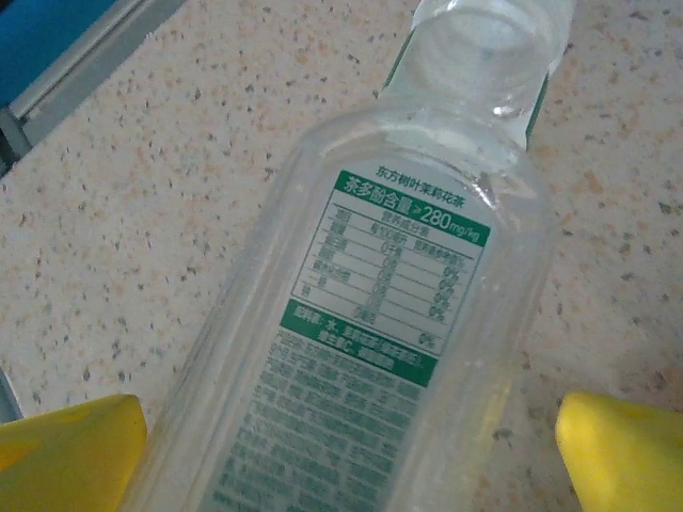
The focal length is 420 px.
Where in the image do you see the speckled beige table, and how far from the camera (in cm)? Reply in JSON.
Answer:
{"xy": [160, 193], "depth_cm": 16.3}

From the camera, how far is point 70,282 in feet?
0.543

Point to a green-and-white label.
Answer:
(375, 320)

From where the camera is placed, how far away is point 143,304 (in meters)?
0.155

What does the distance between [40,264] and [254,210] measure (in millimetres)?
98

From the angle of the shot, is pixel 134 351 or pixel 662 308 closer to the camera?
pixel 662 308

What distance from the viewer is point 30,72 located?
0.225m

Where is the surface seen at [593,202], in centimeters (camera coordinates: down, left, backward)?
(-1.7, -7.4, -12.2)

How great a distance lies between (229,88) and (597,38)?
0.423 ft

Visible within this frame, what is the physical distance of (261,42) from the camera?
16.4cm

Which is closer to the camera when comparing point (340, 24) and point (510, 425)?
point (510, 425)

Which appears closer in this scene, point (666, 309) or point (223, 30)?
point (666, 309)

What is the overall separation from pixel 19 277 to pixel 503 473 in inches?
7.70

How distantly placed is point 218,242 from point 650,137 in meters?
0.142

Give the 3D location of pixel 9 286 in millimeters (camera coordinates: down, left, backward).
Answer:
(11, 140, -173)

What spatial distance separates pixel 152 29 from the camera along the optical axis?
0.200 meters

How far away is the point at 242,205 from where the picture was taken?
152 millimetres

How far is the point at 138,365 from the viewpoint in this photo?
0.150 metres

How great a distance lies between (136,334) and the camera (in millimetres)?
153
